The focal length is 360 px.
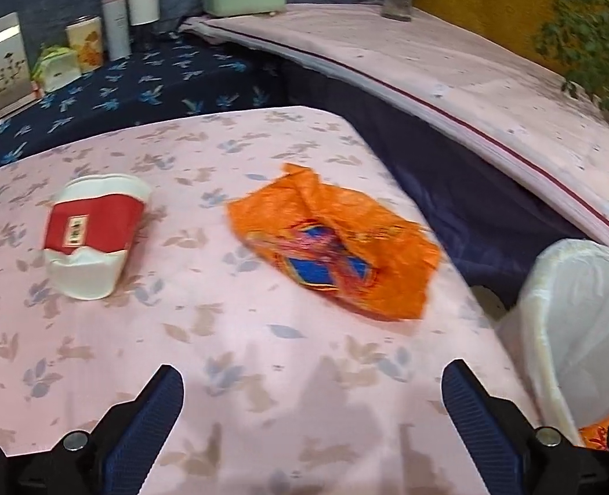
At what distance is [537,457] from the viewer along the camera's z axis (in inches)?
2.30

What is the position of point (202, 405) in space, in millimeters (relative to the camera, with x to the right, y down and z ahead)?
(-55, 84, 171)

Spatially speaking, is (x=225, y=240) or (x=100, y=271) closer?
(x=100, y=271)

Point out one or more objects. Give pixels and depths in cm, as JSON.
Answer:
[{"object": "crumpled orange wrapper", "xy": [338, 242], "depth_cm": 25.1}, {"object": "pink floral table", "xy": [251, 440], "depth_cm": 16.0}]

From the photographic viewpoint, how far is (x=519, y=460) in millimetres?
59

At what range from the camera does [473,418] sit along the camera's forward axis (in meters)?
0.082

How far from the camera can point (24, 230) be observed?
0.831 ft

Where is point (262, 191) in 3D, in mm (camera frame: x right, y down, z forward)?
(-32, -42, 265)

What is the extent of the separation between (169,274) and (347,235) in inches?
4.94

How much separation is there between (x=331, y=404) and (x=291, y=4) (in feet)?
3.378

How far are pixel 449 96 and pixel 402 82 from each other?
0.069m

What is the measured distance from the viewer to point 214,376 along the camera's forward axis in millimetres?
184

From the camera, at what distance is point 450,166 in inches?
22.00

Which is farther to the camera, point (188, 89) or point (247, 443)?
point (188, 89)

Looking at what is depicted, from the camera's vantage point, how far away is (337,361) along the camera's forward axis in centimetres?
19.4

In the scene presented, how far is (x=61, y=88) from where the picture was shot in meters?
0.598

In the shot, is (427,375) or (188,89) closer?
(427,375)
